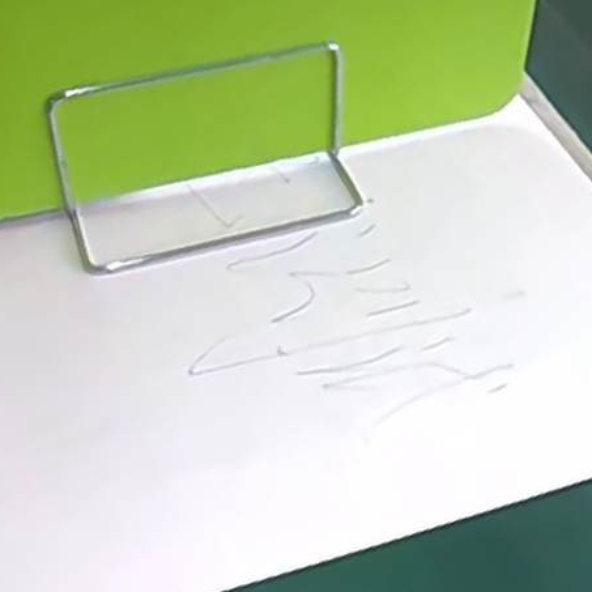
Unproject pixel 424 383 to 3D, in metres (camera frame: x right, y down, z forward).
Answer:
(0.057, 0.039, 0.467)

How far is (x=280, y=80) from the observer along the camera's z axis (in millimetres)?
522

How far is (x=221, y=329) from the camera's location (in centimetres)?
48.8

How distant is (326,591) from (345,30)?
0.269 metres

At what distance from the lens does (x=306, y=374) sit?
1.543 feet

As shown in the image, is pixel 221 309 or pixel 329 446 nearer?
pixel 329 446

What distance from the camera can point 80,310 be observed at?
49.7 centimetres

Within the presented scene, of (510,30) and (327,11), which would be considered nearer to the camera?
(327,11)

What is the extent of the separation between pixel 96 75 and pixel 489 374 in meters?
0.227

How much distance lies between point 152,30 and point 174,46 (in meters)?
0.022

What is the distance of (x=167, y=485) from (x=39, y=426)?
6.2cm

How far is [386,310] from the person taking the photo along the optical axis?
1.630 ft

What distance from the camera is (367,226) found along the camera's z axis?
1.767 feet

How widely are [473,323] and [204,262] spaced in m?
0.136

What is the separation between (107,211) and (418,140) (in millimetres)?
177

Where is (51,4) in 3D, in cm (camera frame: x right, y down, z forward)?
(-9.7, -11.5, 40.5)

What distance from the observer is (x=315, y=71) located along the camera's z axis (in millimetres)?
527

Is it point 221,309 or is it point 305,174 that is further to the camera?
point 305,174

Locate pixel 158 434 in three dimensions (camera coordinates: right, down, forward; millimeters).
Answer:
(-59, 59, 448)

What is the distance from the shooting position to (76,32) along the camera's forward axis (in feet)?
1.422

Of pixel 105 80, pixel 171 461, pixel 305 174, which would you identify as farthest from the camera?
pixel 305 174

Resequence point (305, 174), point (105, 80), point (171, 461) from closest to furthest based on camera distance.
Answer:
point (171, 461) < point (105, 80) < point (305, 174)

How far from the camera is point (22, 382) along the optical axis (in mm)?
464
